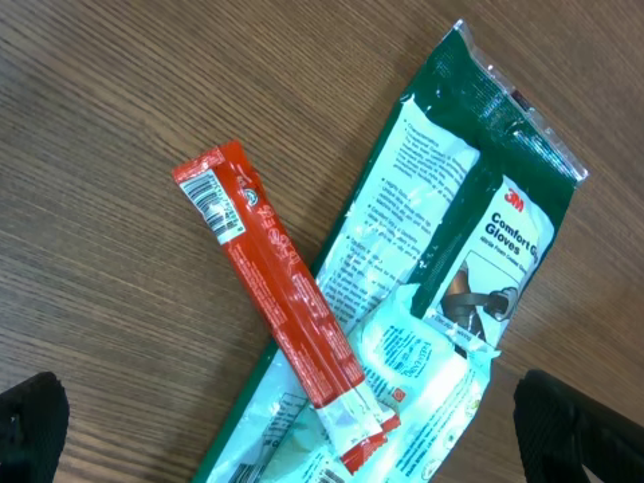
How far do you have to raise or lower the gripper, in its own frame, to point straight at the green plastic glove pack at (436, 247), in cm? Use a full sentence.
For the arm to point straight at the green plastic glove pack at (436, 247), its up/down shift in the tool frame is 3.1 centimeters down.
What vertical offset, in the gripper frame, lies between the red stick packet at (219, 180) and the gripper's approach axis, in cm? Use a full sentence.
In the gripper frame, the red stick packet's up/down displacement from the approach line is 1.2 centimeters up.
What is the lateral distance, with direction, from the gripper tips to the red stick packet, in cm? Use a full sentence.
The sideways correction needed to align the end effector with the red stick packet is 3.2 centimeters to the left.
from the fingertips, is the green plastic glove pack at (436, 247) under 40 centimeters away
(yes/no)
Yes
